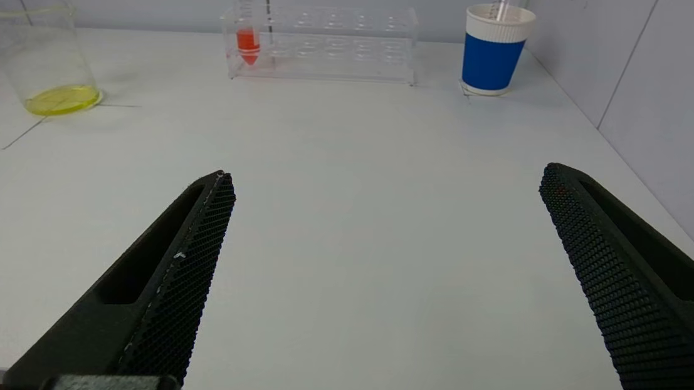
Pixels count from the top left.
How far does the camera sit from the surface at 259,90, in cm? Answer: about 49.5 cm
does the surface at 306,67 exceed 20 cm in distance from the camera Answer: yep
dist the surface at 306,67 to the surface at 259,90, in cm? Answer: about 7.4 cm
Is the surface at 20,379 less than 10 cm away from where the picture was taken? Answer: yep
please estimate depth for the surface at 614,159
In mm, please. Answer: about 395 mm
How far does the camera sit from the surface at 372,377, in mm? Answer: about 219 mm
